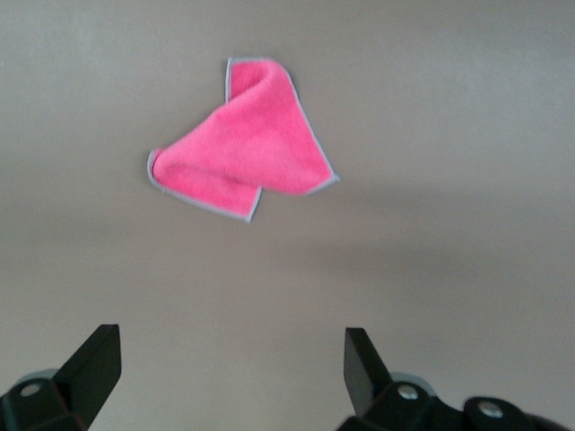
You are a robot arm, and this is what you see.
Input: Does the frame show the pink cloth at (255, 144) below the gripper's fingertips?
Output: no
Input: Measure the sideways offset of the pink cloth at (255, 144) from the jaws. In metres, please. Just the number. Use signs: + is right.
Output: 0.006
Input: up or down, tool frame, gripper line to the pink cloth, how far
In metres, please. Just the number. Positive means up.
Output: 0.086
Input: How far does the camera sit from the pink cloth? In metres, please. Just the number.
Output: 0.492
